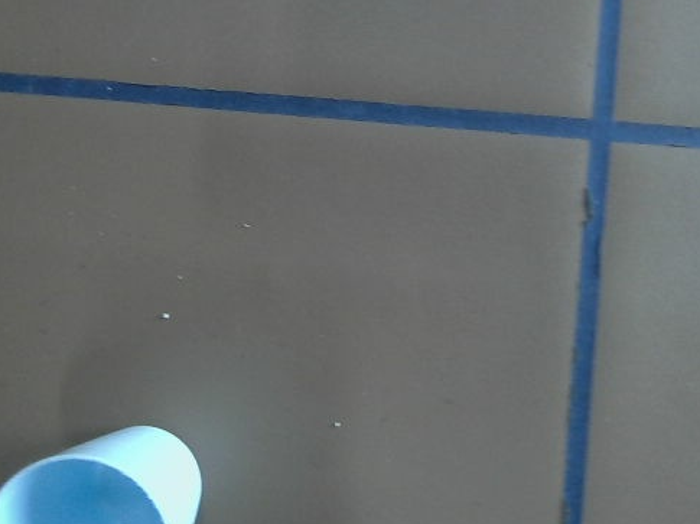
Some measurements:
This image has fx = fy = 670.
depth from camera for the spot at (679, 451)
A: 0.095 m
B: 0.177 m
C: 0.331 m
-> C
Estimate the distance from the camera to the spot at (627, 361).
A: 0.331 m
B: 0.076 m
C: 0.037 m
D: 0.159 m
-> A
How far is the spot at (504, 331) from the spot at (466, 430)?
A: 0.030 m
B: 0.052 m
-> B
